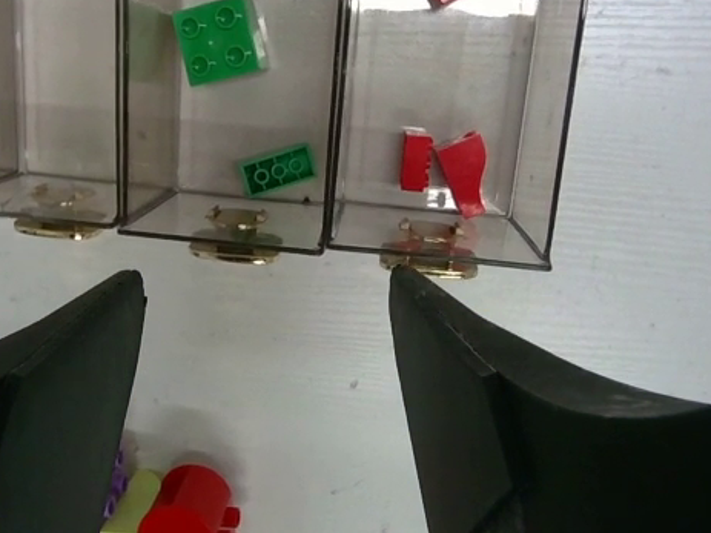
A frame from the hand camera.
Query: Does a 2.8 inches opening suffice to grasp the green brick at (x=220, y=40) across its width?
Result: yes
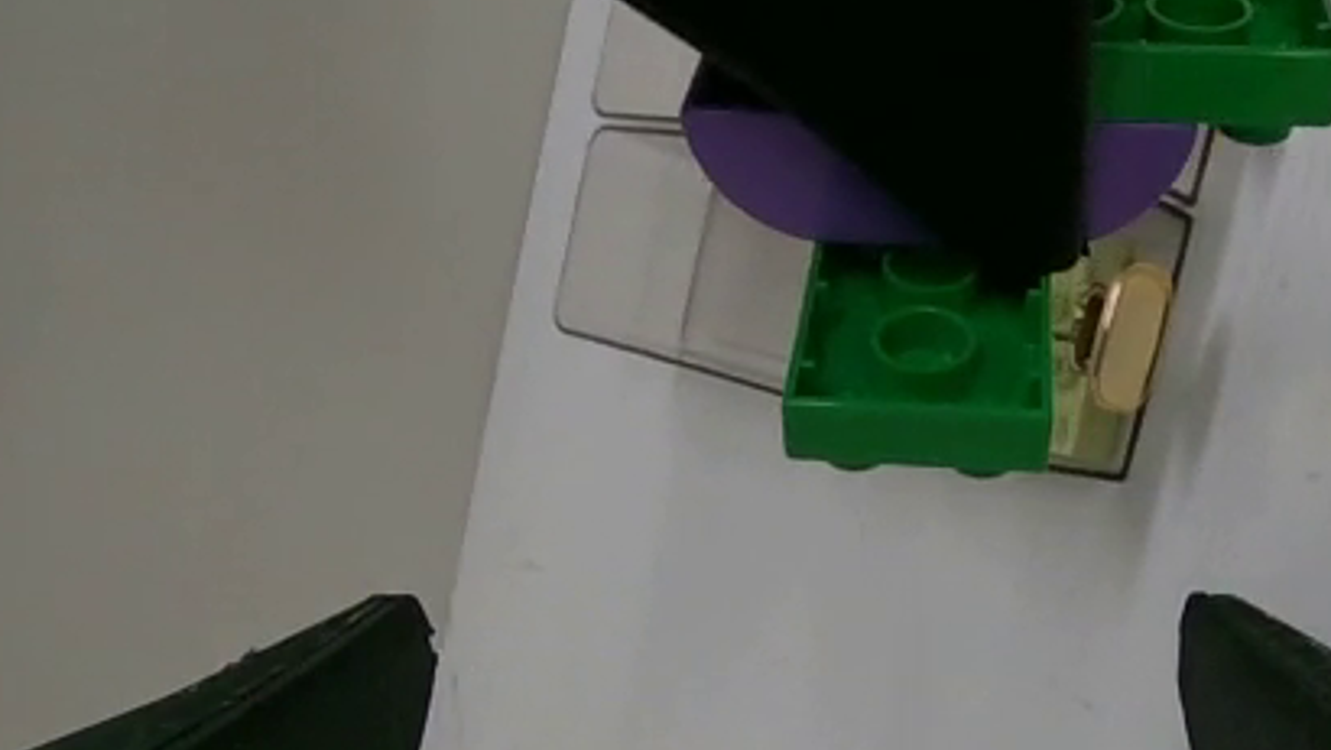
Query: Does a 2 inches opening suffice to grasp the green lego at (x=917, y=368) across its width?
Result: yes
